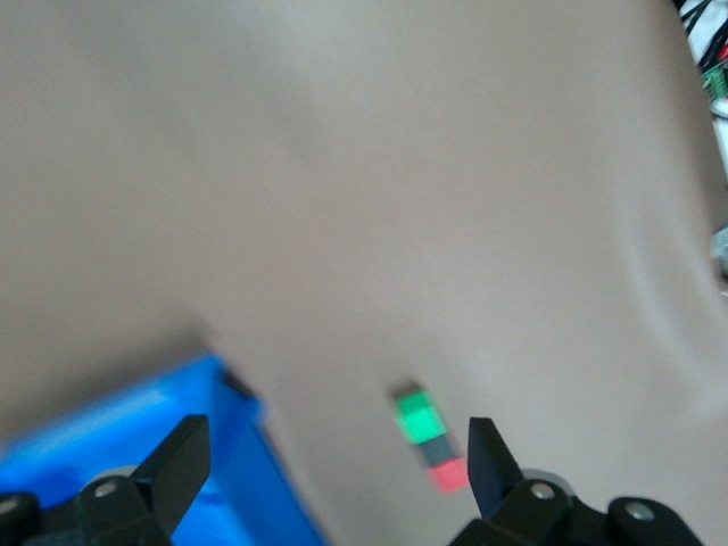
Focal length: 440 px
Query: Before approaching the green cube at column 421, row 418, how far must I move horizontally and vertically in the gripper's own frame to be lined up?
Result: Shift 7 centimeters to the right and 12 centimeters down.
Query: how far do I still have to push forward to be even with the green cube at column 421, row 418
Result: Approximately 32 centimeters.
